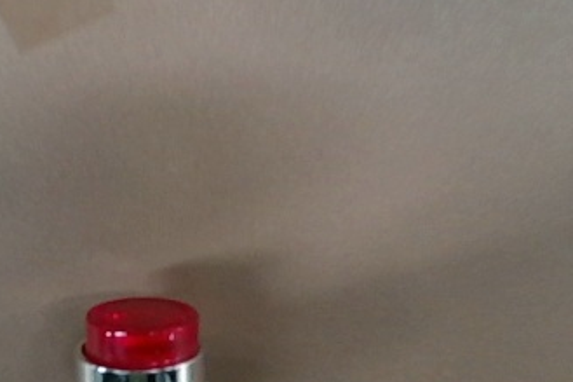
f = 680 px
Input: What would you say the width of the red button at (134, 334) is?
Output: Just about 2.2 cm.
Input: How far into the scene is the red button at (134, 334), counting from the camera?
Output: Somewhere near 13.2 cm.
